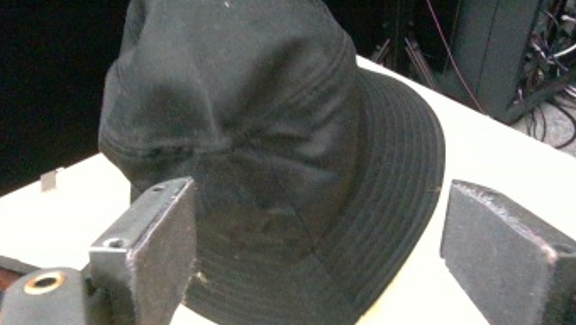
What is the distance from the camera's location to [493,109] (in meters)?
1.362

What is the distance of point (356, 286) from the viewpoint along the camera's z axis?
0.237 metres

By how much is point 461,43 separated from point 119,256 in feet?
4.946

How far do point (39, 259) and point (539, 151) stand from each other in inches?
22.54

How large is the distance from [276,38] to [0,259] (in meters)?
0.231

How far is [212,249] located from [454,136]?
1.137 feet

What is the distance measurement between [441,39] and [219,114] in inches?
56.14

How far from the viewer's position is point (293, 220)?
0.654 ft

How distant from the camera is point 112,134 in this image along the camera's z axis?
0.194 meters

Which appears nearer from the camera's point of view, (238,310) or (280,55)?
(280,55)

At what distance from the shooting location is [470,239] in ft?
0.281

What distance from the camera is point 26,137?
0.969m

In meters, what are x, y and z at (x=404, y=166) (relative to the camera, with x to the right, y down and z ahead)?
(0.081, 0.003, 0.259)

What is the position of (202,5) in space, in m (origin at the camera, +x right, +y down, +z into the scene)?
(-0.042, -0.077, 0.181)

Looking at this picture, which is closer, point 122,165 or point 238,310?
point 122,165

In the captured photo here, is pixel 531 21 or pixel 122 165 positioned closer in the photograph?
pixel 122 165

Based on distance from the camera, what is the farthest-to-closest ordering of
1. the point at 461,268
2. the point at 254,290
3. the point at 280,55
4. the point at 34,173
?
1. the point at 34,173
2. the point at 254,290
3. the point at 280,55
4. the point at 461,268

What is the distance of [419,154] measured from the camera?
267 mm

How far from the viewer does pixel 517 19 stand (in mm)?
1165

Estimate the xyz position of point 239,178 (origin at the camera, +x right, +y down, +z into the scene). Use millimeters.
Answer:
(-23, 8, 178)

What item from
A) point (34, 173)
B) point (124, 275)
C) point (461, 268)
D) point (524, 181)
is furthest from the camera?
point (34, 173)

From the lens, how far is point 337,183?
0.208 metres

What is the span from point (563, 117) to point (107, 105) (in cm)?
166.3
